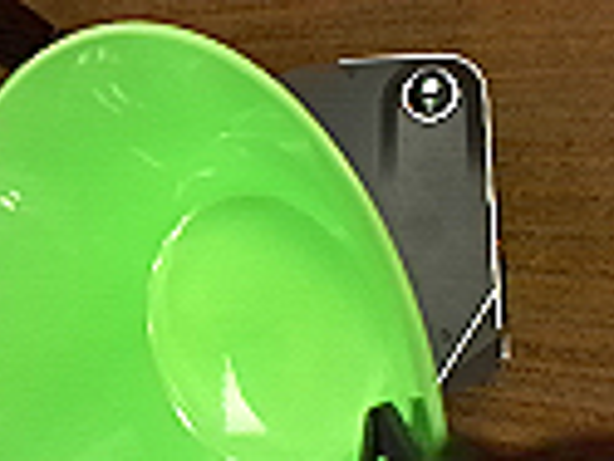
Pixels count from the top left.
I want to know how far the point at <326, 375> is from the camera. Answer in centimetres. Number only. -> 15.6
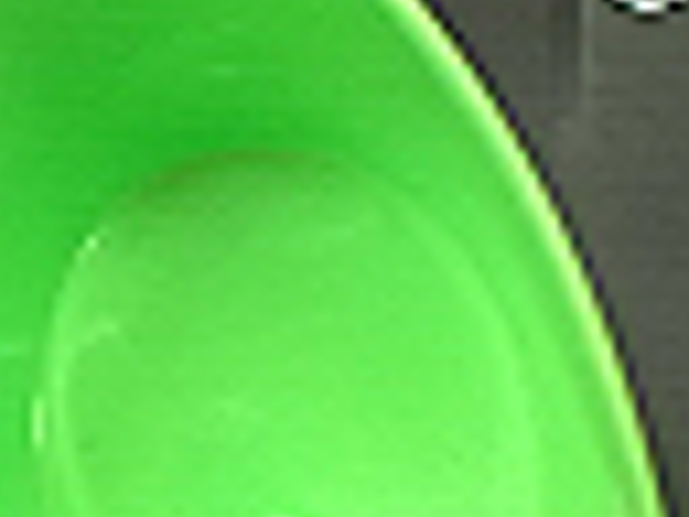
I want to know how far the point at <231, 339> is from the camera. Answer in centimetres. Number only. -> 17.5
